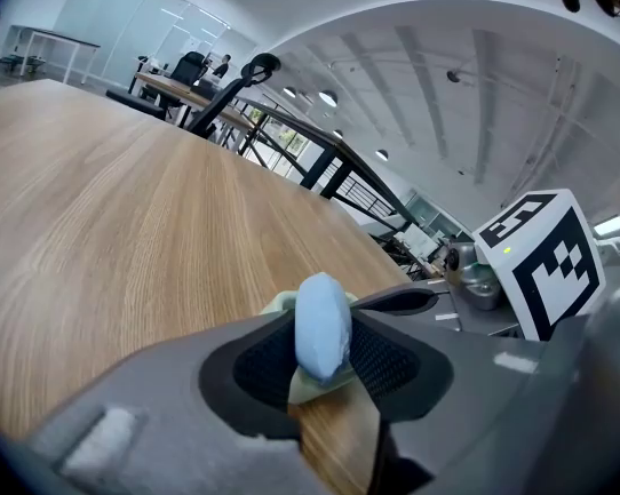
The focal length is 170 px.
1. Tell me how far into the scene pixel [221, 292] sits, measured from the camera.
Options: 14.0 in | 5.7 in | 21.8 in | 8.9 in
5.7 in
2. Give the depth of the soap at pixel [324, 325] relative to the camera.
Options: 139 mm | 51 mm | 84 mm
84 mm
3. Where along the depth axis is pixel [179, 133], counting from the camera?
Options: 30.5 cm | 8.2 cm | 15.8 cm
30.5 cm
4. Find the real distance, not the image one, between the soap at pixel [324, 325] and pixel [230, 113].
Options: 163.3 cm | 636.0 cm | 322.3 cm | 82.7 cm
163.3 cm
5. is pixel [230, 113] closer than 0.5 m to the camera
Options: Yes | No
No
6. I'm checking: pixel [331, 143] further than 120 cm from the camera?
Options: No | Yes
No
